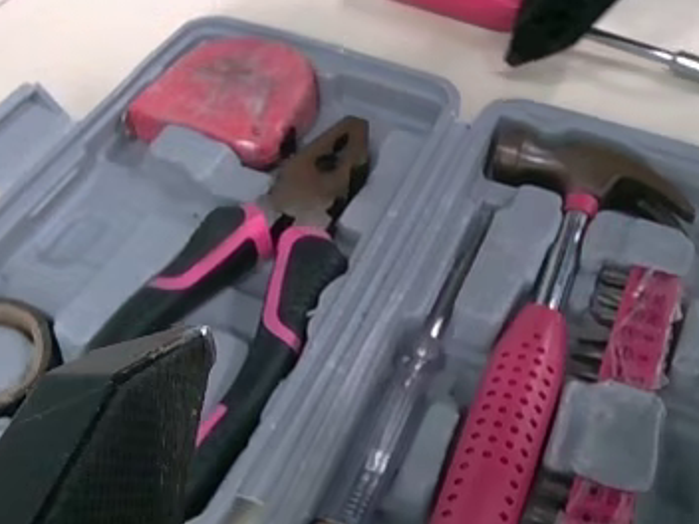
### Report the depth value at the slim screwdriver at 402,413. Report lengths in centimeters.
Around 21.9 centimeters.

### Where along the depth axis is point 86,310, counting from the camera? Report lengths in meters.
Around 0.242 meters.

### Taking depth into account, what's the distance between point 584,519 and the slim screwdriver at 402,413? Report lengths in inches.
Around 2.2 inches.

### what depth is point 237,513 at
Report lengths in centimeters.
Around 20.4 centimeters.

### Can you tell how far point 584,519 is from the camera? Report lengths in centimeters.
Around 19.3 centimeters.

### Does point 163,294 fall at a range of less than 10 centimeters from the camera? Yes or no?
No.

